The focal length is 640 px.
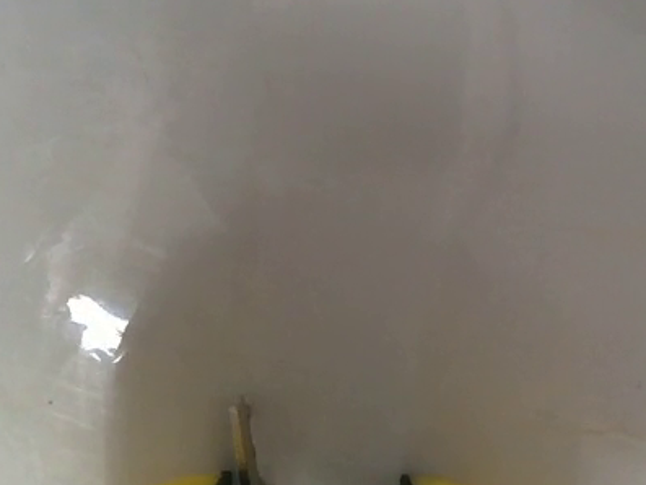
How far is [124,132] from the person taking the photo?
0.079 metres

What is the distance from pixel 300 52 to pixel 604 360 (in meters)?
0.055

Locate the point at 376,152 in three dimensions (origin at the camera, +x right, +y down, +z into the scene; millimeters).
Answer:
(6, -11, 78)

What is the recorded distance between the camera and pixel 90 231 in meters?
0.082

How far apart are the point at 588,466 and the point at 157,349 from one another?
2.43 inches

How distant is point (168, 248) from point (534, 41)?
0.166 feet

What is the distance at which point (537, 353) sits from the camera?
0.276ft

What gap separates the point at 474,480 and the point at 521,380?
0.017 meters

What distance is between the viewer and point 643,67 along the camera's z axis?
2.97 inches

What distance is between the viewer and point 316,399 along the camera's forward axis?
0.086 meters

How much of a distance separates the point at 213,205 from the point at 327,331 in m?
0.022

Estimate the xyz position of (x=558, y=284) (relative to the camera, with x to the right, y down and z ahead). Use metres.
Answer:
(0.030, 0.005, 0.082)

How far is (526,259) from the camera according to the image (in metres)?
0.081

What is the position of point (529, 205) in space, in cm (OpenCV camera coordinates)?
(2.5, -0.4, 8.0)

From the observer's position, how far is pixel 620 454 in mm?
87

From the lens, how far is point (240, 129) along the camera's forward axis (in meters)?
0.078

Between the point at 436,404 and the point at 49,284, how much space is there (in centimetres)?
5.4

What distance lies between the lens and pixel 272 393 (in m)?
0.086
